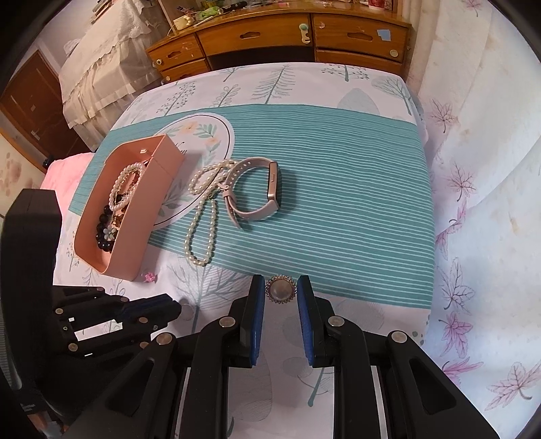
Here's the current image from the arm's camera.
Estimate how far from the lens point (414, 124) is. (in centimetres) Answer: 22.9 centimetres.
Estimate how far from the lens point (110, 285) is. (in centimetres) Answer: 20.1 centimetres.
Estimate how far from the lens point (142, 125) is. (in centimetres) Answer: 33.3 centimetres.
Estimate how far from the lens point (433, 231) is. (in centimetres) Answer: 17.3 centimetres.
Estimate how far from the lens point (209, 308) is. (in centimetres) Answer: 17.7 centimetres.
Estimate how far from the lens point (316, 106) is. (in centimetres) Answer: 26.0 centimetres.
